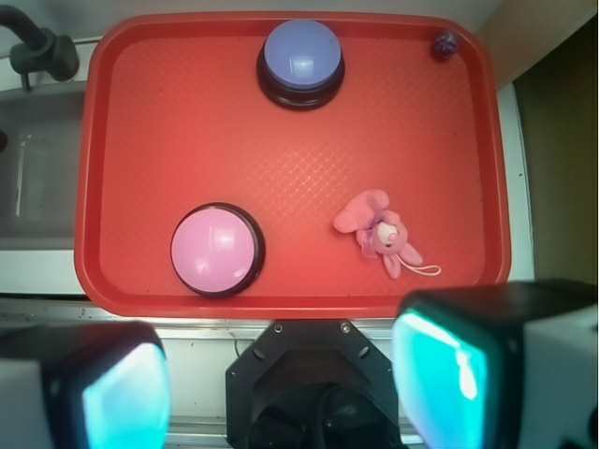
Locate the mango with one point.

mango not visible

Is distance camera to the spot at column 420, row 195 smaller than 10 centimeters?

no

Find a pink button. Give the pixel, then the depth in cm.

column 217, row 249, 25.8 centimeters

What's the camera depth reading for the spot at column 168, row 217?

29.4 centimeters

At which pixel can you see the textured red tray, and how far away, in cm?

column 141, row 122, 30.3 centimeters

